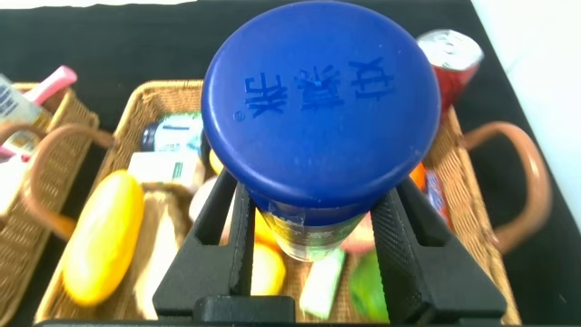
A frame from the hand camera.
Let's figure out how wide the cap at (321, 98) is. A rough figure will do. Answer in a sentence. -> That'd be about 5 cm.
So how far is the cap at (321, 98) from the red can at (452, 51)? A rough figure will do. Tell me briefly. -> Just about 26 cm.
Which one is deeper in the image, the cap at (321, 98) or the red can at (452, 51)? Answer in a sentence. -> I'd go with the red can.
